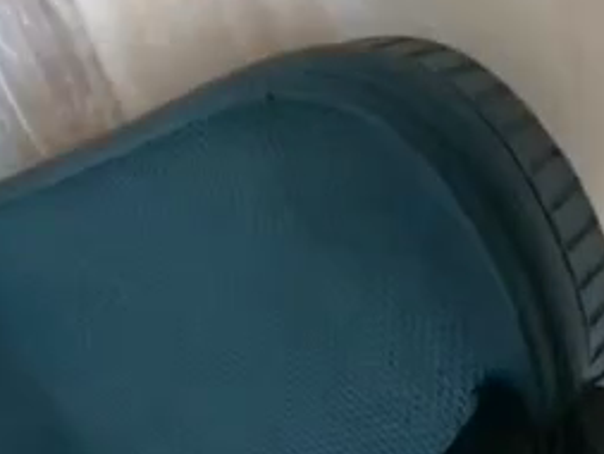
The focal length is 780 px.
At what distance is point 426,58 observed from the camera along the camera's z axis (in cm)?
11.1

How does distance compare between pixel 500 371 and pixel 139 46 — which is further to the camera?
pixel 139 46

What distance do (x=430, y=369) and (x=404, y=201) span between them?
0.03 m

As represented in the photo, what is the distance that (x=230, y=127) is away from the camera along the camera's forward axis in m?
0.13

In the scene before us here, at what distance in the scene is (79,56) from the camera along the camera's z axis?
145 mm

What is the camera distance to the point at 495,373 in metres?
0.10

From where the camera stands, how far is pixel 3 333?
157 millimetres

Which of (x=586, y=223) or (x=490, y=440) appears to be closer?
(x=490, y=440)

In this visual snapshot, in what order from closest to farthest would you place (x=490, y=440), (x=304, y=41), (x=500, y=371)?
1. (x=490, y=440)
2. (x=500, y=371)
3. (x=304, y=41)

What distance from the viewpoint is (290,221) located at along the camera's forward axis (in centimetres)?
12.2

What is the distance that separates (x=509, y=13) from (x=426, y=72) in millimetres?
15

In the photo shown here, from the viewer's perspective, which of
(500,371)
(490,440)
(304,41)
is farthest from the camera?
(304,41)

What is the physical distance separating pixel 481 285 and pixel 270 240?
0.04 m

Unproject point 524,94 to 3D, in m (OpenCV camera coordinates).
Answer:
(0.033, -0.020, 0.115)

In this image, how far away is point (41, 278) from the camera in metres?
0.15

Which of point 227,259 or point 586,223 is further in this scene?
point 227,259

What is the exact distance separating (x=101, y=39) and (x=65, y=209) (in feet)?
0.10

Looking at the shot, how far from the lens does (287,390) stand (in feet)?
0.43

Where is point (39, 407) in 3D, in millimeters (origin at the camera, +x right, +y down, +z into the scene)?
(-48, 34, 156)

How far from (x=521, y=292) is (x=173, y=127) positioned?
6.4 centimetres

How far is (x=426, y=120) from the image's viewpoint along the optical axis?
0.343ft

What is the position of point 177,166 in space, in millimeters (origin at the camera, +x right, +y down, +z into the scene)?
(-19, -10, 133)

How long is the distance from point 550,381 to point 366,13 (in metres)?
0.06
